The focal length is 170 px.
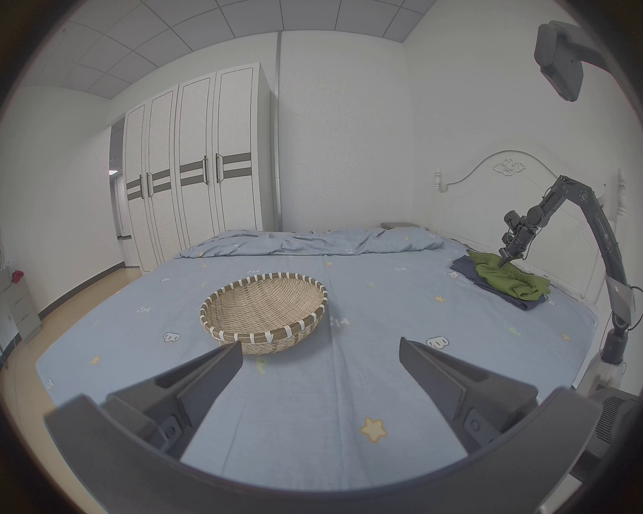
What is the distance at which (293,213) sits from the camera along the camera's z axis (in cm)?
185.6

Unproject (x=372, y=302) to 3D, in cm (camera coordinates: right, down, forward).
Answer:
(14.5, 12.6, 47.6)

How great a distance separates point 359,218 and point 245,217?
1192 mm

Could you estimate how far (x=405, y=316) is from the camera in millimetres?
405

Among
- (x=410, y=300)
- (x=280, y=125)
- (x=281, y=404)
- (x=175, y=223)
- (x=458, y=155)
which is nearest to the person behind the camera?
(x=281, y=404)

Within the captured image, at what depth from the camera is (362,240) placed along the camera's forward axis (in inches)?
37.42

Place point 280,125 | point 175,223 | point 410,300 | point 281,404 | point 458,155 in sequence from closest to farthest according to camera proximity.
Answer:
1. point 281,404
2. point 410,300
3. point 458,155
4. point 175,223
5. point 280,125

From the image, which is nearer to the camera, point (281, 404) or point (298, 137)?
point (281, 404)

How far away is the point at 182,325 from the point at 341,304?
434 millimetres

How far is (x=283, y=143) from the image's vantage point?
5.262 feet

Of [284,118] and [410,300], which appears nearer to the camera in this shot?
[410,300]

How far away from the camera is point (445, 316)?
38.7 cm

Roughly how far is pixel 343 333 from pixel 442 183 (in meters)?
1.553

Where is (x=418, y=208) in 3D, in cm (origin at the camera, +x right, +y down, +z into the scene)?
(109.1, -54.5, 175.7)

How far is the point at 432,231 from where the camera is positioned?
1442 mm

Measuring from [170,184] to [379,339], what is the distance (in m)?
1.868

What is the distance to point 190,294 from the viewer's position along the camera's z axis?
0.504 meters

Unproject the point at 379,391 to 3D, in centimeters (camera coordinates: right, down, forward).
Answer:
(9.4, 21.6, 22.9)

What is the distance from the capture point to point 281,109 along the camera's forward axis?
1.468 metres

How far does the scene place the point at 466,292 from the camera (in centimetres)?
48.6

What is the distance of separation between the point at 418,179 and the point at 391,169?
32.6cm

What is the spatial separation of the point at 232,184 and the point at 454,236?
1819 mm

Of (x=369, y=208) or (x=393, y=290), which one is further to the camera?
(x=369, y=208)
